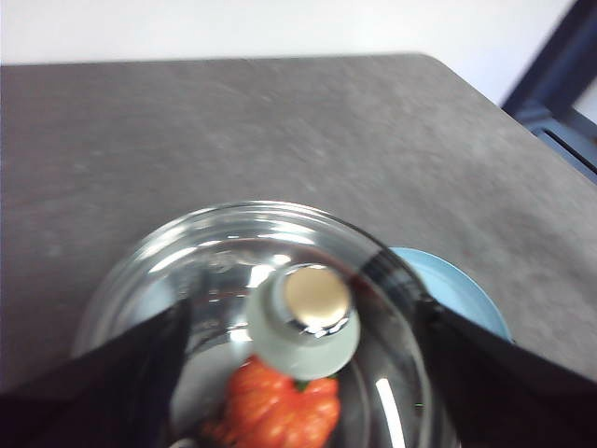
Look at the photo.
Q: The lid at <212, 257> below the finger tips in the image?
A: No.
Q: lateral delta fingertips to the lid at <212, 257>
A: 2.8 inches left.
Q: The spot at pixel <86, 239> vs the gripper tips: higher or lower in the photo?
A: Higher.
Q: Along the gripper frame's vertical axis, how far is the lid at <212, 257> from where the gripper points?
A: 2.5 inches down.
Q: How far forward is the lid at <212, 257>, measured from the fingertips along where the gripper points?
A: Roughly 7.4 inches.
